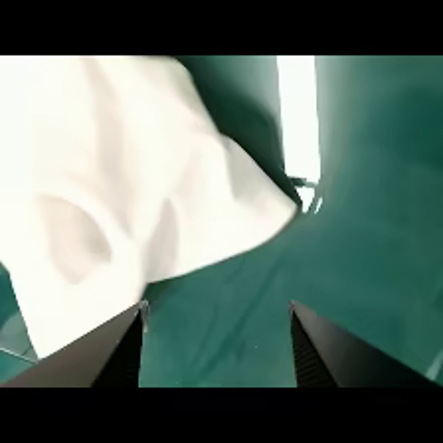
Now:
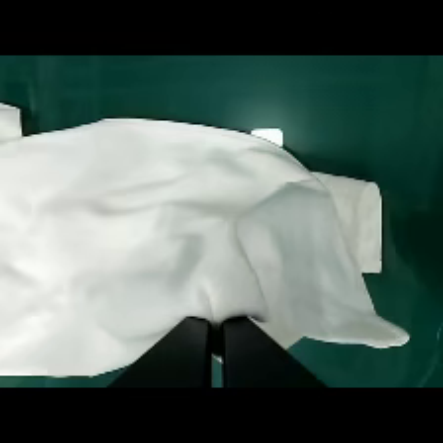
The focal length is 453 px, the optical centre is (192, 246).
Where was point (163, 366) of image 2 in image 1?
on the gripper
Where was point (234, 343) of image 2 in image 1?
on the gripper
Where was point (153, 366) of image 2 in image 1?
on the gripper
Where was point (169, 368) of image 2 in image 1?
on the gripper
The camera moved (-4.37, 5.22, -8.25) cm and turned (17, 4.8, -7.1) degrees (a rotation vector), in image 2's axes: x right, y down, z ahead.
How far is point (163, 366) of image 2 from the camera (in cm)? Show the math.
Same point in image 1: it moves with the camera, so can't triangulate
Estimated depth: about 11.3 cm
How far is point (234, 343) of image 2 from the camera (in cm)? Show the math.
Same point in image 1: it moves with the camera, so can't triangulate
Estimated depth: about 12.8 cm
